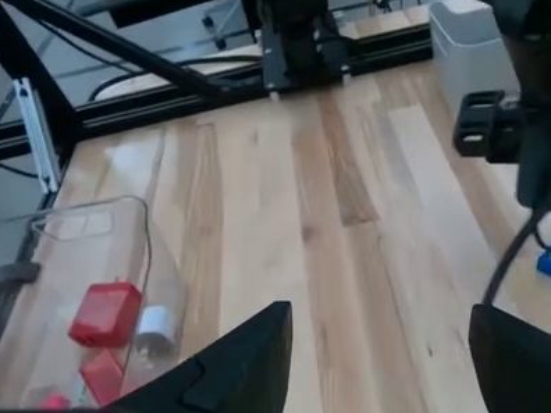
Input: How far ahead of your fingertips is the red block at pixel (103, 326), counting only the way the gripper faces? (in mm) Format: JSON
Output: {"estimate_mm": 256}
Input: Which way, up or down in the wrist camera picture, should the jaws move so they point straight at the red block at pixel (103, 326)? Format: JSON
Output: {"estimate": "down"}
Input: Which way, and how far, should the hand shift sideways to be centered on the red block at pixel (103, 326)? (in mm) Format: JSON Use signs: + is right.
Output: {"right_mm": -223}
